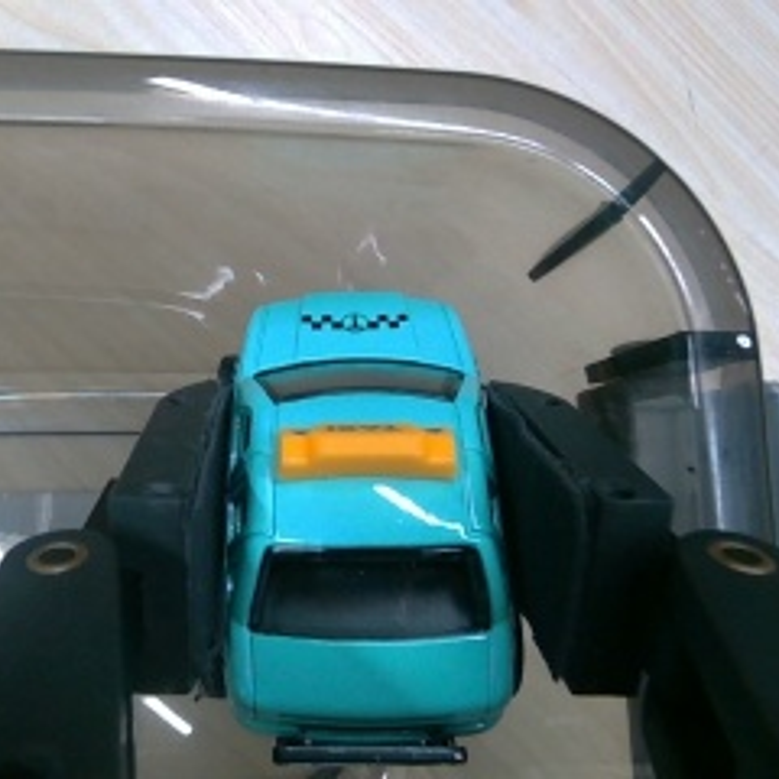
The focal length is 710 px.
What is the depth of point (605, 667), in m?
0.075
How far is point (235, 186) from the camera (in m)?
0.219
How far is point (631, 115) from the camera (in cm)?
23.7
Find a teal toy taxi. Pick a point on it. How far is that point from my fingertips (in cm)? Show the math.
Where the fingertips would meet: at (353, 430), depth ≈ 11.2 cm
Teal toy taxi: at (358, 507), depth ≈ 8.2 cm
Ahead = object depth - fingertip depth = 8.2 - 11.2 = -3.0 cm
Right of the fingertips ≈ -0.2 cm
Down from the fingertips ≈ 0.7 cm
Straight-line distance = √(ahead² + right² + down²) = √((-3.0)² + (-0.2)² + 0.7²) = 3.1 cm
